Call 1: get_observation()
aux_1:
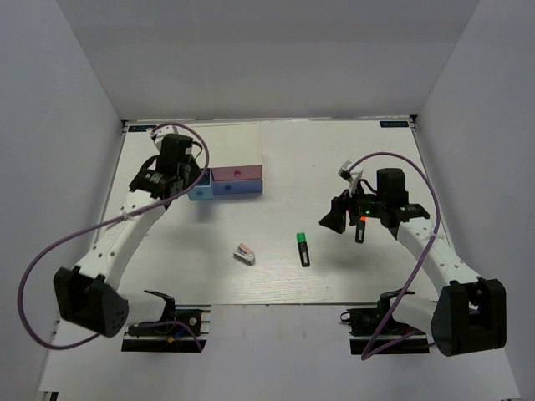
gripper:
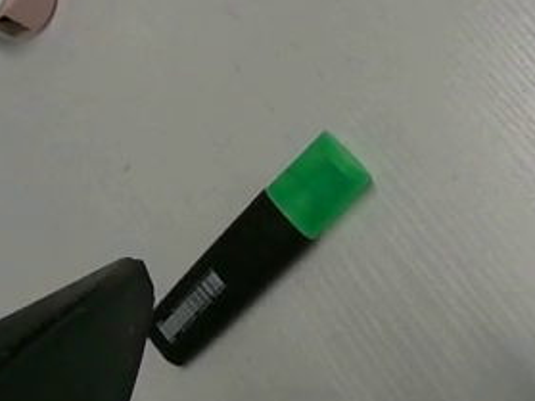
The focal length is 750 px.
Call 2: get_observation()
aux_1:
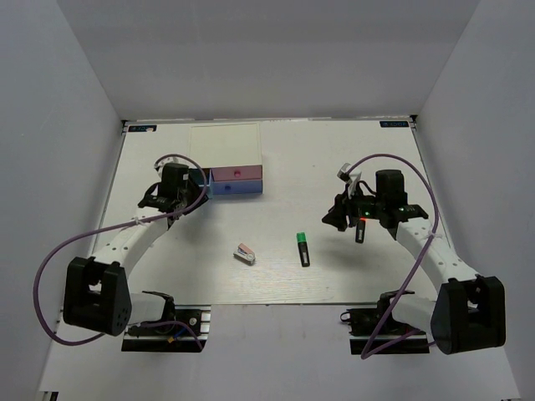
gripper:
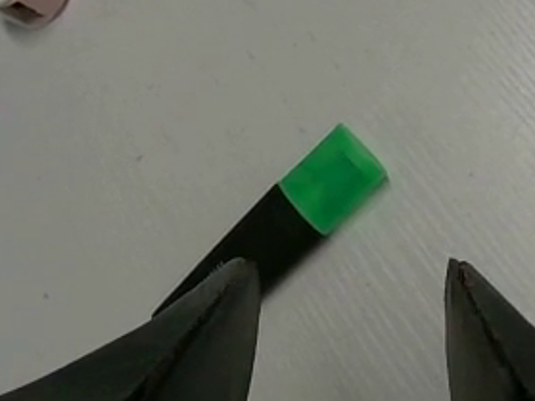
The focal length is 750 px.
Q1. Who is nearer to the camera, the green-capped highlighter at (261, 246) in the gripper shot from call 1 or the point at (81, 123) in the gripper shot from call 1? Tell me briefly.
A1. The green-capped highlighter at (261, 246) in the gripper shot from call 1.

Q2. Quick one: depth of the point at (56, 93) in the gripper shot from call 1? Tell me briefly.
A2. Somewhere near 34.6 cm.

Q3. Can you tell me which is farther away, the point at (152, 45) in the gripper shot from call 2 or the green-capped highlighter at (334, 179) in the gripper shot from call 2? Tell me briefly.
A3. The point at (152, 45) in the gripper shot from call 2 is further away.

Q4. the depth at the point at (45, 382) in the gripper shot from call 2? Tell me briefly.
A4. I'd say 9.3 cm.

